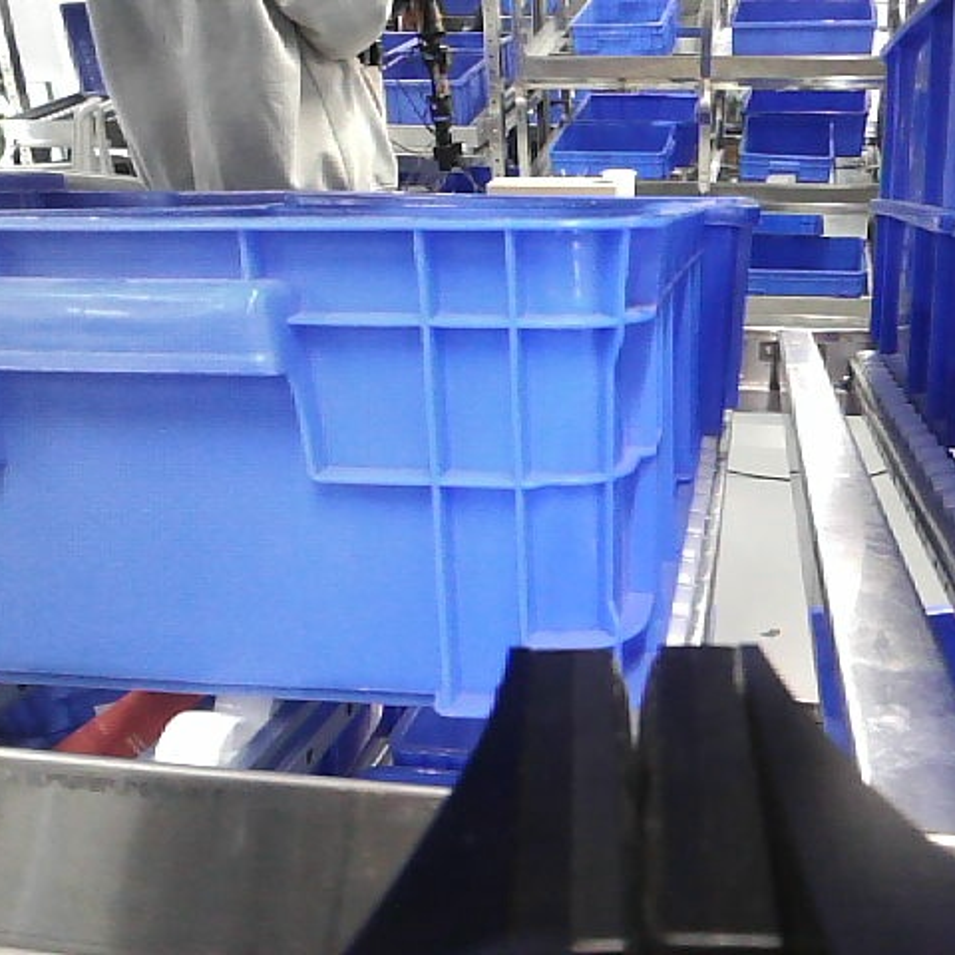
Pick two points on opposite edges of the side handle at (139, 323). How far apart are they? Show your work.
Physical size ~ 2.6 cm
Endpoints: (139, 373), (140, 283)
Size in the image = sqrt((140 - 139)**2 + (373 - 283)**2) = 90 px
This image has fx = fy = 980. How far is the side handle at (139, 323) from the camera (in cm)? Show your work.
Depth = focal length * physical size / size in the image = 980 * 2.6 / 90 = 28.3 cm
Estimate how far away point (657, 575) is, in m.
0.362
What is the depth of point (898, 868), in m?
0.073
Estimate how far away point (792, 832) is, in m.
0.078
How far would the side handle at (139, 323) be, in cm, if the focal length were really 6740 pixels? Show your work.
Depth = focal length * physical size / size in the image = 6740 * 2.6 / 90 = 194.7 cm
